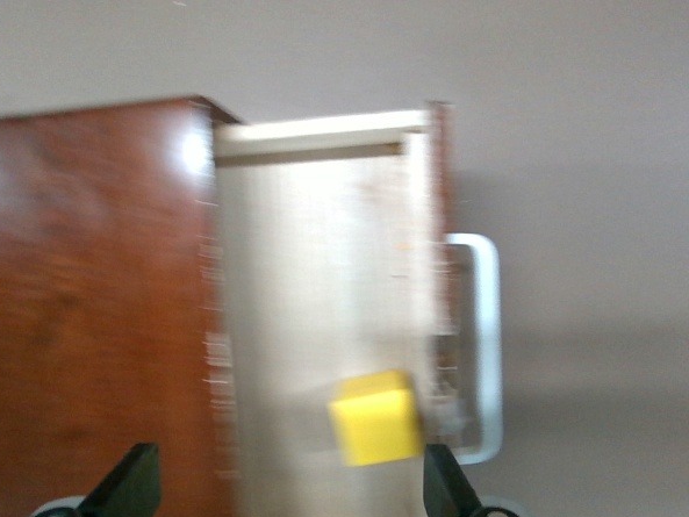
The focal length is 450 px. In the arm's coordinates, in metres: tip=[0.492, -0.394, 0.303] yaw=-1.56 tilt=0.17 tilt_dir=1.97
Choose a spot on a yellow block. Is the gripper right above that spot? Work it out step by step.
Yellow block: at (372, 409)
Spot straight below the gripper: (346, 326)
Gap right in the image: about 0.023 m
Gap up in the image: about -0.045 m
Image right, in the arm's axes = (cos(yaw), sin(yaw)) = (cos(-1.56), sin(-1.56)) = (0.011, -1.000)
Image up, in the arm's axes = (-sin(yaw), cos(yaw)) = (1.000, 0.011)
Move = gap right * image right + gap up * image up = 0.023 * (0.011, -1.000) + (-0.045) * (1.000, 0.011) = (-0.045, -0.023) m
Target = tip + move = (0.492, -0.394) + (-0.045, -0.023) = (0.447, -0.417) m
Distance to move = sqrt((-0.045)^2 + (-0.023)^2) = 0.051 m
Lined up (within 0.02 m)? 0.051 >= 0.02, so no
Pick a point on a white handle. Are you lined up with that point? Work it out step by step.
White handle: at (486, 285)
Spot straight below the gripper: (346, 326)
Gap right in the image: about 0.127 m
Gap up in the image: about 0.014 m
Image right, in the arm's axes = (cos(yaw), sin(yaw)) = (cos(-1.56), sin(-1.56)) = (0.011, -1.000)
Image up, in the arm's axes = (-sin(yaw), cos(yaw)) = (1.000, 0.011)
Move = gap right * image right + gap up * image up = 0.127 * (0.011, -1.000) + 0.014 * (1.000, 0.011) = (0.015, -0.127) m
Target = tip + move = (0.492, -0.394) + (0.015, -0.127) = (0.507, -0.521) m
Distance to move = sqrt(0.015^2 + (-0.127)^2) = 0.128 m
Lined up (within 0.02 m)? 0.128 >= 0.02, so no
